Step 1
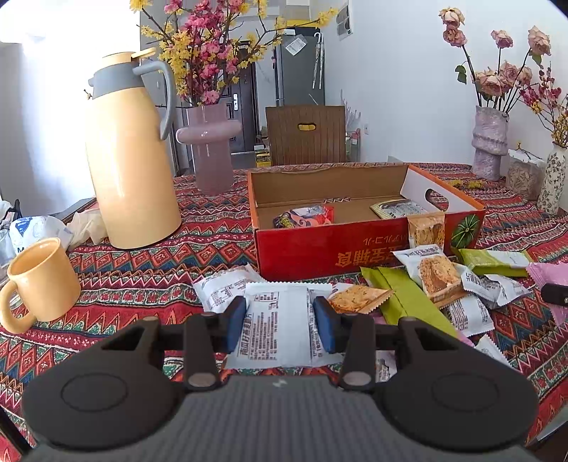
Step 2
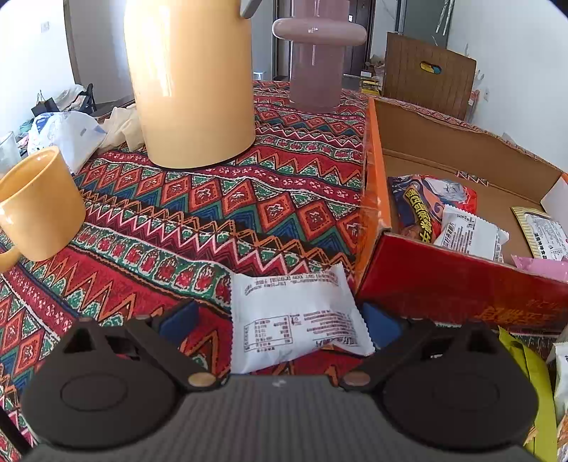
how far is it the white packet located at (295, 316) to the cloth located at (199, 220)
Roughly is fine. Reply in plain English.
Measured in 3D, the distance from the white packet located at (295, 316) to the cloth located at (199, 220) is 13 centimeters.
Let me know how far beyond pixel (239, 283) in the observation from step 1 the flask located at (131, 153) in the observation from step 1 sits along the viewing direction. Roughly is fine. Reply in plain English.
Along the depth axis, the flask located at (131, 153) in the observation from step 1 lies beyond pixel (239, 283) in the observation from step 1 by 6 centimeters.
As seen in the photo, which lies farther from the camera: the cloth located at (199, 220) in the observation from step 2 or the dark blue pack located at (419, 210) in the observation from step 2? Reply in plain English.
Of the cloth located at (199, 220) in the observation from step 2 and the dark blue pack located at (419, 210) in the observation from step 2, the camera is farther from the cloth.
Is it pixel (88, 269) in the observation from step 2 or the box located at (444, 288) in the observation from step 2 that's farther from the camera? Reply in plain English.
From the camera's viewpoint, the farther of pixel (88, 269) in the observation from step 2 and the box located at (444, 288) in the observation from step 2 is pixel (88, 269) in the observation from step 2.
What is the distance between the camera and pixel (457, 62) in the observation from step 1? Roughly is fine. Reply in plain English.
The camera is separated from pixel (457, 62) in the observation from step 1 by 79 centimeters.
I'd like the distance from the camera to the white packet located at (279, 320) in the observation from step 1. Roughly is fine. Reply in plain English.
The z-distance from the camera to the white packet located at (279, 320) in the observation from step 1 is 13 centimeters.
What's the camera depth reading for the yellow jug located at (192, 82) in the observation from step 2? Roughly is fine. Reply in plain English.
The range from the camera to the yellow jug located at (192, 82) in the observation from step 2 is 21 centimeters.
